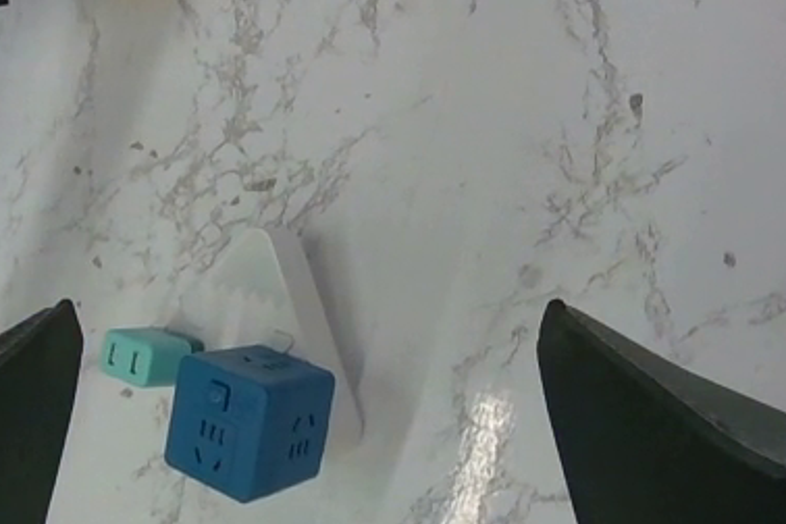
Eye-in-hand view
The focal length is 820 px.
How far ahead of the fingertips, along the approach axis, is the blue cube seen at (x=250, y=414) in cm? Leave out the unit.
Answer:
9.7
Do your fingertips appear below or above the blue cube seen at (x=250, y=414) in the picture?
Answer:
above
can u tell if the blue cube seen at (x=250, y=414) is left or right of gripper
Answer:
left
